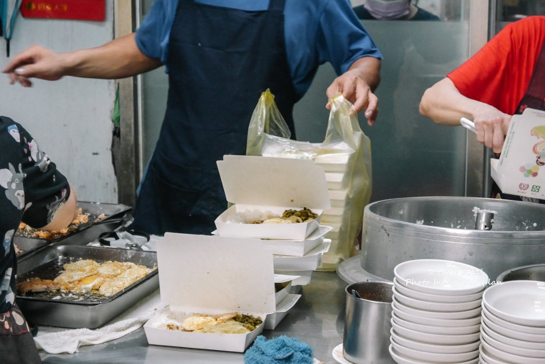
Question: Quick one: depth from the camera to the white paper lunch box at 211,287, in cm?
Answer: 133.6 centimetres

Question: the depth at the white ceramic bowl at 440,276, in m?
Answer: 1.187 metres

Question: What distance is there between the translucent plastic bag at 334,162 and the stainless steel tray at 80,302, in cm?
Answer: 53.9 centimetres

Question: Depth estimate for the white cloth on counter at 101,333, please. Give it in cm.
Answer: 132.0 centimetres

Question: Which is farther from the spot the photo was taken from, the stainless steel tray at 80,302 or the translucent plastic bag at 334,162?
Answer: the translucent plastic bag

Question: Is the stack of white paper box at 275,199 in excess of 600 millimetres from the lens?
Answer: yes

